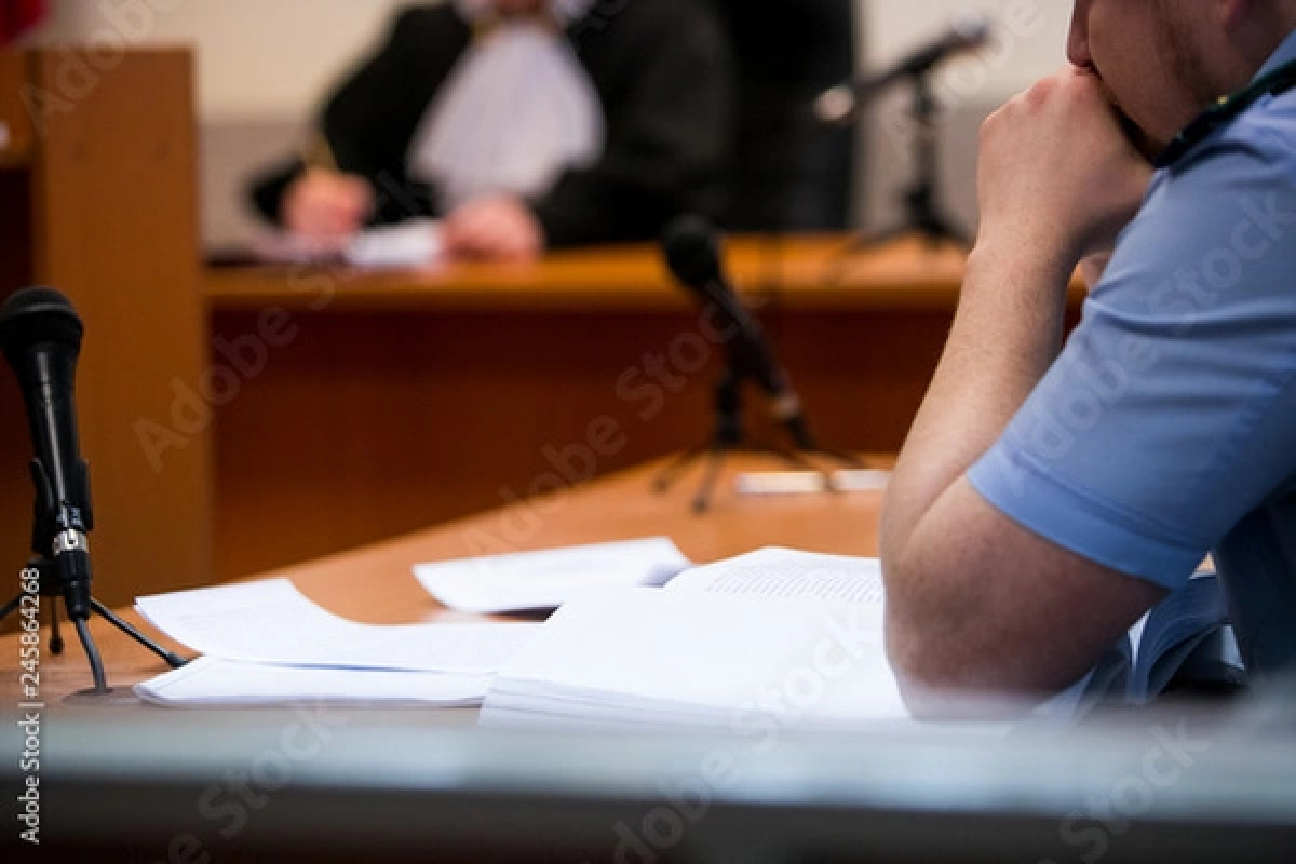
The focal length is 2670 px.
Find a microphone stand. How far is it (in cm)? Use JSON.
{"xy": [735, 441], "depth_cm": 225.4}
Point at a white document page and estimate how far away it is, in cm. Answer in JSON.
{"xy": [703, 662], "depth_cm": 148.9}
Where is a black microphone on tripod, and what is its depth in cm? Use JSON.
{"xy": [733, 318], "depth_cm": 217.1}
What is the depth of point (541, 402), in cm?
310.2
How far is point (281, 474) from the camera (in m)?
3.188
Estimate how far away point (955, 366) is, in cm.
148.7
